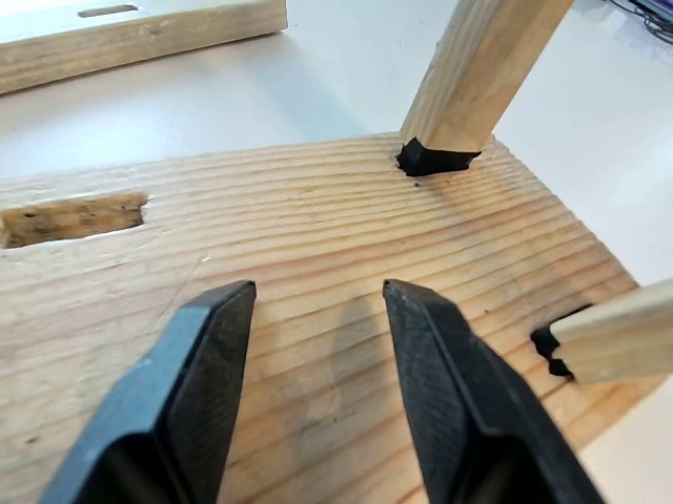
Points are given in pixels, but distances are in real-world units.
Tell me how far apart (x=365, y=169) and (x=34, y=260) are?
0.426 ft

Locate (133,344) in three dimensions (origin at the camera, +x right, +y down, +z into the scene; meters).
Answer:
(-0.057, 0.022, 0.093)

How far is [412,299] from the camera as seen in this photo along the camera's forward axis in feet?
0.263

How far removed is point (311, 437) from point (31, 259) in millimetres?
102

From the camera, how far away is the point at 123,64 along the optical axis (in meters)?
0.179

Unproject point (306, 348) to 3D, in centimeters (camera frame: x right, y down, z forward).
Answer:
(-0.7, 2.5, 10.4)

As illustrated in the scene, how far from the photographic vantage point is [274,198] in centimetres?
13.2

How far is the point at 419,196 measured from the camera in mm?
151

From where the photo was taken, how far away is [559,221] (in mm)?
162

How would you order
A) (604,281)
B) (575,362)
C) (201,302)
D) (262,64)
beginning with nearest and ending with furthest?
(201,302)
(575,362)
(604,281)
(262,64)

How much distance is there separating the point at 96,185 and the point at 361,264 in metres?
0.101

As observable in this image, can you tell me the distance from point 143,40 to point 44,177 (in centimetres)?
11.5

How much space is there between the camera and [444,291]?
4.97 inches

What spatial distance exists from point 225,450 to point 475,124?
158 mm

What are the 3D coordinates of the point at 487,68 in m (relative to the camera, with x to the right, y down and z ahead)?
(0.063, -0.080, 0.127)

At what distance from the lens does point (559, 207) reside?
16.8 centimetres

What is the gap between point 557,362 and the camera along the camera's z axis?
11.7 centimetres

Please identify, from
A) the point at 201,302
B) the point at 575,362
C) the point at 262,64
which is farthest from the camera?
the point at 262,64

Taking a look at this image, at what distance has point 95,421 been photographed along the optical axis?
0.055 m

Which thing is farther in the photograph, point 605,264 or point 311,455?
point 605,264

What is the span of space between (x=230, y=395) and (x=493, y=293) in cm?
10.8

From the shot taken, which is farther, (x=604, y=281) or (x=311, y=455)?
(x=604, y=281)
